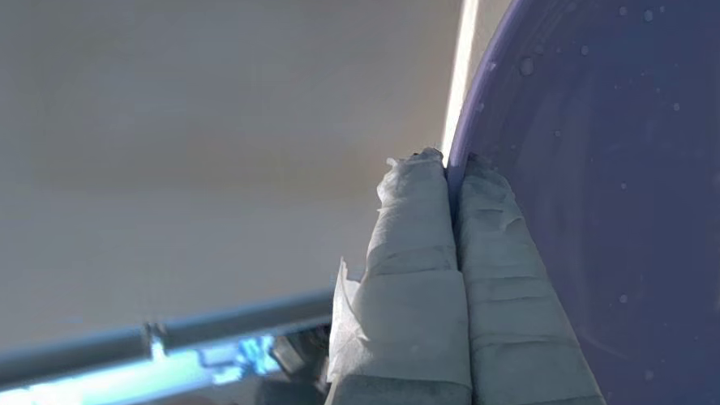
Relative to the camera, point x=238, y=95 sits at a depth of 41cm.
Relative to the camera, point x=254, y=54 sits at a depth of 40cm.
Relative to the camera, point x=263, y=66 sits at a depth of 41cm.
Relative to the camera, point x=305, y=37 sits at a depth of 41cm.
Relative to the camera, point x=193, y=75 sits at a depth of 39cm.
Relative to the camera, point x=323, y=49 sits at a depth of 42cm.
